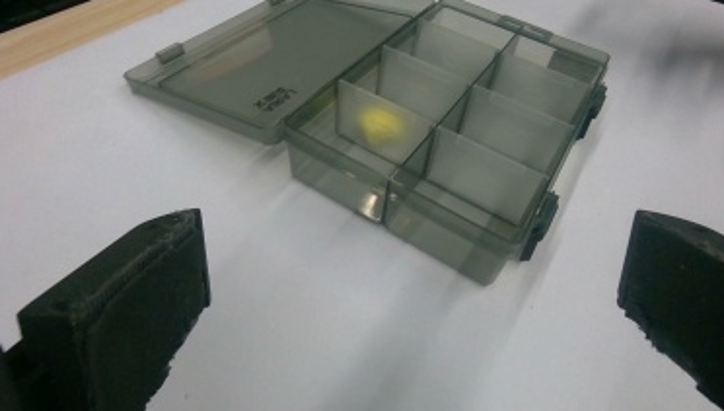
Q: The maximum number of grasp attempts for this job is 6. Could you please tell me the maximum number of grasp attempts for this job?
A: 6 attempts
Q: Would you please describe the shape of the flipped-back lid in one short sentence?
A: The lid is a flat rectangle.
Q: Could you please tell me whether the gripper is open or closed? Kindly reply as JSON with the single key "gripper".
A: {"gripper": "open"}
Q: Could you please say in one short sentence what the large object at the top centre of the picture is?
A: It is a translucent grey plastic case with divided compartments.
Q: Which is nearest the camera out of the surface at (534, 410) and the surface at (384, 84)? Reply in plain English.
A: The nearer to the camera, of the surface at (534, 410) and the surface at (384, 84), is the surface at (534, 410).
